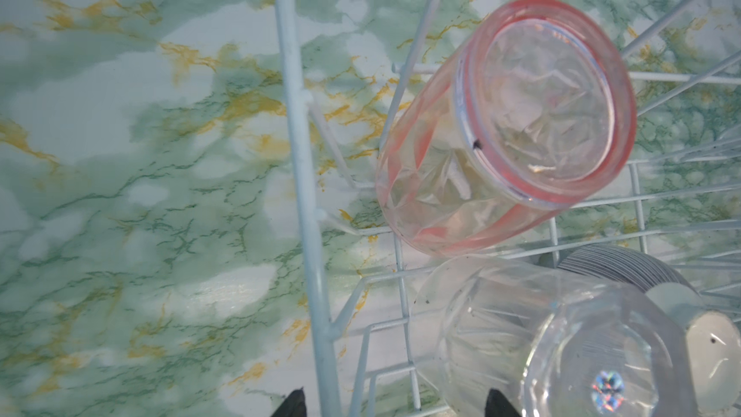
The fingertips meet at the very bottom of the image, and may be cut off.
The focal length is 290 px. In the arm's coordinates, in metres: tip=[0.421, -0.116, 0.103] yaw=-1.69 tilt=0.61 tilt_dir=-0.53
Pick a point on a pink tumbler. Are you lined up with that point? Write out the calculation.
Pink tumbler: pixel (512, 136)
Spot straight below the gripper: (352, 338)
Error right in the image ~ 0.031 m
Error up in the image ~ 0.078 m
Image right, in the arm's axes = (cos(yaw), sin(yaw)) = (cos(-1.69), sin(-1.69)) = (-0.119, -0.993)
Image up, in the arm's axes = (-sin(yaw), cos(yaw)) = (0.993, -0.119)
Move = error right * image right + error up * image up = 0.031 * (-0.119, -0.993) + 0.078 * (0.993, -0.119) = (0.074, -0.040) m
Target = tip + move = (0.421, -0.116) + (0.074, -0.040) = (0.495, -0.156) m
Length of the move = sqrt(0.074**2 + (-0.040)**2) = 0.084 m
Lined up (within 0.02 m)? 0.084 >= 0.02, so no
